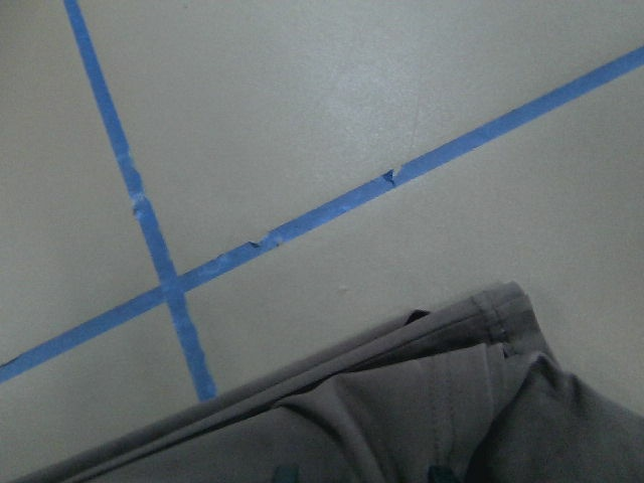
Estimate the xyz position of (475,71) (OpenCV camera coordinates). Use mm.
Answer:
(86, -95, 264)

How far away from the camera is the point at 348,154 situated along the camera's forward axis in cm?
25.7

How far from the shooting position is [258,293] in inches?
9.30

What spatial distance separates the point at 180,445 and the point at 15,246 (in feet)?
0.51

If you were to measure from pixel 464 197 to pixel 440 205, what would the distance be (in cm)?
1.3

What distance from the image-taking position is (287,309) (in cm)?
23.1

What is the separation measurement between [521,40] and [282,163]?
0.508 feet

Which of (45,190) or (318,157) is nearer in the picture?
(318,157)

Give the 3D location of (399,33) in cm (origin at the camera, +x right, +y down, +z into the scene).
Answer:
(4.7, -12.5, 28.2)

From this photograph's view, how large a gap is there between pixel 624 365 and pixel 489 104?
0.14m

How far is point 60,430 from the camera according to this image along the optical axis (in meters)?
0.23

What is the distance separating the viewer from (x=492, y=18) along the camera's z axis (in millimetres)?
276

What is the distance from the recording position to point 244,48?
11.70 inches

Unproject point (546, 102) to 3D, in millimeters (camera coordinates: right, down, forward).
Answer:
(120, -74, 250)

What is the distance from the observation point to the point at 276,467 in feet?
0.72

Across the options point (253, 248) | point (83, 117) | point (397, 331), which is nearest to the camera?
point (397, 331)

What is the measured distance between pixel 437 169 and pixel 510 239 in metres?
0.05

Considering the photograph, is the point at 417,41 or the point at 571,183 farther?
the point at 417,41

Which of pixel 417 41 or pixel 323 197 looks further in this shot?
pixel 417 41

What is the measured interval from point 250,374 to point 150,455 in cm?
5.8

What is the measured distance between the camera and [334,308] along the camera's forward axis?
0.746 ft

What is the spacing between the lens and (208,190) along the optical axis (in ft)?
0.86

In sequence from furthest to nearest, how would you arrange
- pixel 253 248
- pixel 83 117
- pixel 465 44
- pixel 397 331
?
pixel 83 117
pixel 465 44
pixel 253 248
pixel 397 331
